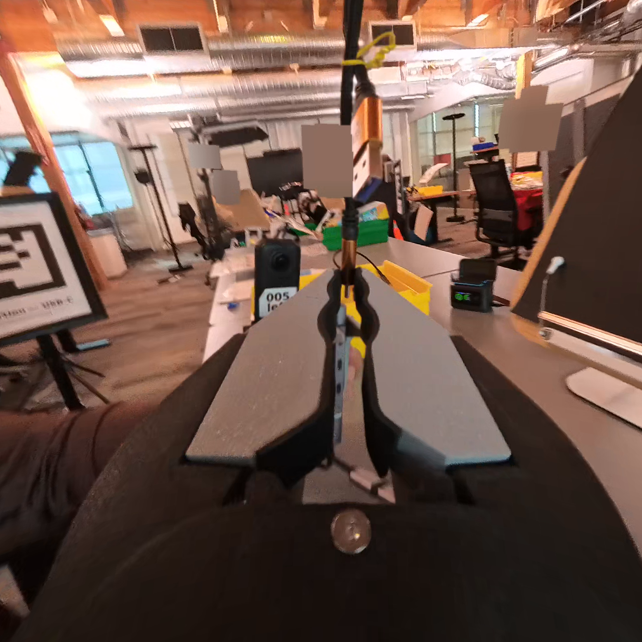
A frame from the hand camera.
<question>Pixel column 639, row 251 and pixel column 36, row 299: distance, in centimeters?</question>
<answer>99.1</answer>
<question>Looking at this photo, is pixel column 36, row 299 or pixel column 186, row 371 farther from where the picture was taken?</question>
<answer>pixel column 186, row 371</answer>
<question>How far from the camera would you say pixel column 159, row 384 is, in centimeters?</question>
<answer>221.7</answer>
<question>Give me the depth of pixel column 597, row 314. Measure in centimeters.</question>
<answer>30.3</answer>
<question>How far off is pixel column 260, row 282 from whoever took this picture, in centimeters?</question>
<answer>33.9</answer>
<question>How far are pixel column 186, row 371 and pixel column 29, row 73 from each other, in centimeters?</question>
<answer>484.3</answer>
